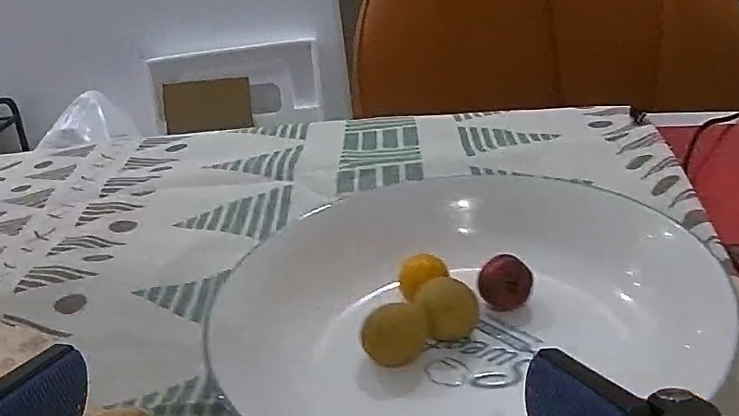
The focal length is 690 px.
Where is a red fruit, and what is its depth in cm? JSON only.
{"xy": [506, 280], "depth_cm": 28.1}
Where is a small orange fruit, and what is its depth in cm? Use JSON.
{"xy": [422, 274], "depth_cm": 29.7}
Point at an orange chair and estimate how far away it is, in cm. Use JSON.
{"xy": [556, 10], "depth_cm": 74.4}
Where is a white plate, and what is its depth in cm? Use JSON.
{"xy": [633, 224], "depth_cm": 28.4}
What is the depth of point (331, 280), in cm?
31.2
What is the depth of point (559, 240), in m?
0.305
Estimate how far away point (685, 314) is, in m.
0.231
